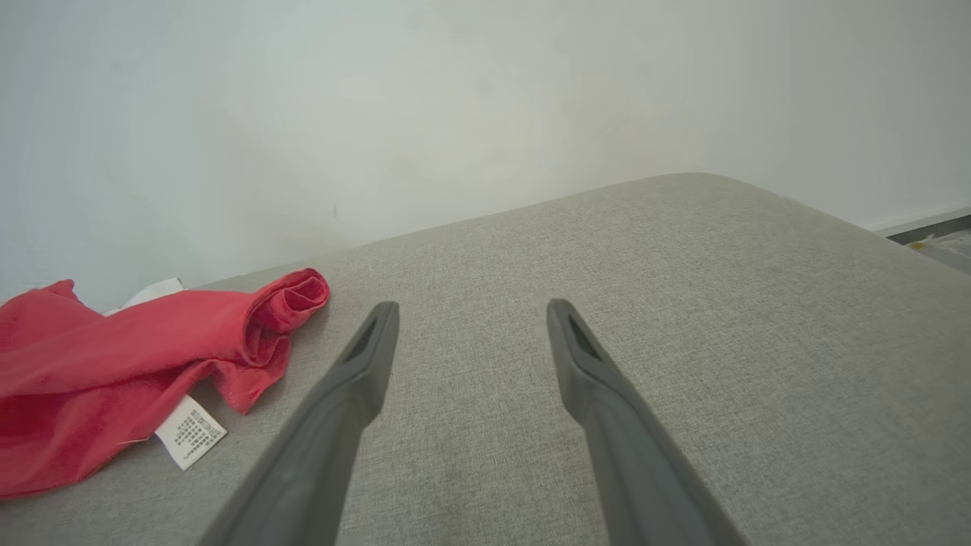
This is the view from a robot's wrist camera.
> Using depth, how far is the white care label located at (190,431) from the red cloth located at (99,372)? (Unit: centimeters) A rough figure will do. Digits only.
7
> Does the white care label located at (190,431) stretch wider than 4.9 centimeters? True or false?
False
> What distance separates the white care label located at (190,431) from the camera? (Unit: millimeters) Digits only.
195
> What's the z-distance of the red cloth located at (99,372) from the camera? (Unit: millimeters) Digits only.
204
